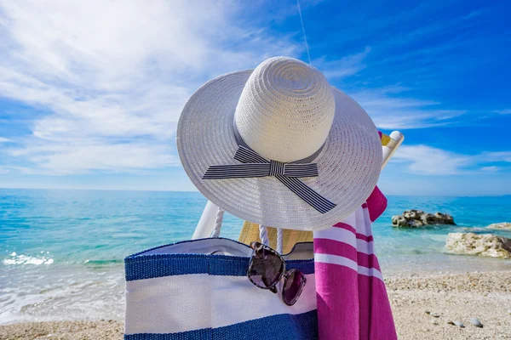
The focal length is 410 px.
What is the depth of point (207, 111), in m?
0.81
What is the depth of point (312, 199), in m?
0.74
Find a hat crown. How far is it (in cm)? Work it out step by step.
Location: (285, 110)
Edge pixels: (274, 160), (296, 59)
Apparent size = sqrt((296 - 274)**2 + (160 - 59)**2) = 103 px
True size ~ 18.1 cm
Depth = focal length * true size / apparent size = 410 * 18.1 / 103 = 72.0 cm
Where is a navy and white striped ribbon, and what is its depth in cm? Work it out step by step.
Location: (276, 171)
Edge pixels: (211, 166), (335, 205)
Apparent size = sqrt((335 - 211)**2 + (205 - 166)**2) = 130 px
True size ~ 23.7 cm
Depth = focal length * true size / apparent size = 410 * 23.7 / 130 = 74.7 cm
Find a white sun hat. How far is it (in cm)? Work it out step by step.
Location: (280, 145)
Edge pixels: (180, 118), (377, 174)
Apparent size = sqrt((377 - 180)**2 + (174 - 118)**2) = 205 px
True size ~ 37.4 cm
Depth = focal length * true size / apparent size = 410 * 37.4 / 205 = 74.8 cm
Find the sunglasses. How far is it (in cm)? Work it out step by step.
Location: (274, 273)
Edge pixels: (250, 246), (299, 296)
Apparent size = sqrt((299 - 250)**2 + (296 - 246)**2) = 70 px
True size ~ 11.5 cm
Depth = focal length * true size / apparent size = 410 * 11.5 / 70 = 67.4 cm
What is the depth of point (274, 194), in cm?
73.8
